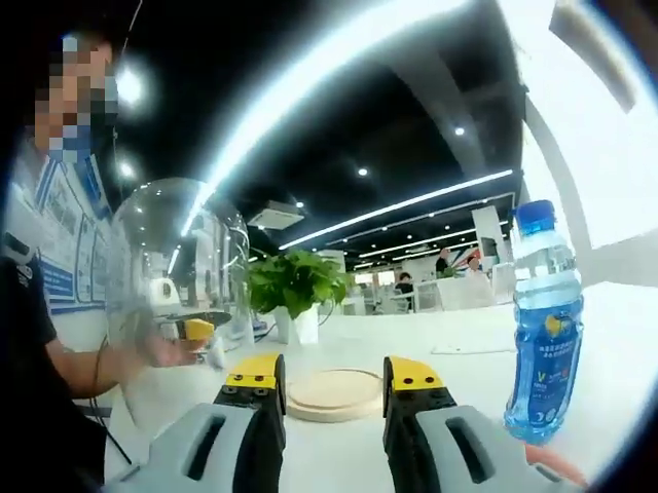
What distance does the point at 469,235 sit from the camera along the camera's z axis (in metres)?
4.901

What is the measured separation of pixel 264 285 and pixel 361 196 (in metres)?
3.617

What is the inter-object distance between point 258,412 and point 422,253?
5587 millimetres

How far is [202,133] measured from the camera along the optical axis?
78.70 inches

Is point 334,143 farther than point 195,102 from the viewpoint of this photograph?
Yes

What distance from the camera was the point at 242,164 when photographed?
9.290ft

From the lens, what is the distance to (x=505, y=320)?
507 mm

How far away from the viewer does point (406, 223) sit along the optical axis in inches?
193.28

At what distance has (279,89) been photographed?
1673 mm

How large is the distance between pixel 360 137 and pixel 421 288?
79.18 inches

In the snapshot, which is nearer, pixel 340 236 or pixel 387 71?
pixel 387 71

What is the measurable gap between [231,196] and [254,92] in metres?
2.237

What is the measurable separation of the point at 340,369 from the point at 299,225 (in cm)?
462.3

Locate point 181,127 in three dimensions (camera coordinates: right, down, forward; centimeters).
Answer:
(-190.4, -153.1, 181.1)

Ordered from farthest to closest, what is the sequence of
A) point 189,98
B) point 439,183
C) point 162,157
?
point 439,183 > point 162,157 > point 189,98

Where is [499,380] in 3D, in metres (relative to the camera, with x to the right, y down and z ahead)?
(0.224, 0.177, 0.203)

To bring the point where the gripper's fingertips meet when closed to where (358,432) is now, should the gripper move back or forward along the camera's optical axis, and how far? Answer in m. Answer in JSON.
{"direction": "forward", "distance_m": 0.046}

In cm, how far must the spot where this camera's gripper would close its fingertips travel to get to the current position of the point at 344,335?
67.7

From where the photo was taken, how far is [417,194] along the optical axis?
3847mm

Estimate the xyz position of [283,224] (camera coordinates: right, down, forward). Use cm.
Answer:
(-113.3, -60.3, 440.2)

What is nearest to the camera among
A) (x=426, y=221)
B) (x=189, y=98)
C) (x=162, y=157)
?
(x=189, y=98)

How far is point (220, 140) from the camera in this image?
2.191m

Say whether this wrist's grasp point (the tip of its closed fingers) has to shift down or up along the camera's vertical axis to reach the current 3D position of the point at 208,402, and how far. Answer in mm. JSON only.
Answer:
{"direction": "down", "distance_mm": 163}

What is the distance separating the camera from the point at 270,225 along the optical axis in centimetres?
441.4

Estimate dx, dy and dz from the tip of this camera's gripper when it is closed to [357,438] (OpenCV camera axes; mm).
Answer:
(8, 134, 36)

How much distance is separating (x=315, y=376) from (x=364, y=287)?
5.101 m

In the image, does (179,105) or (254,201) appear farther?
(254,201)
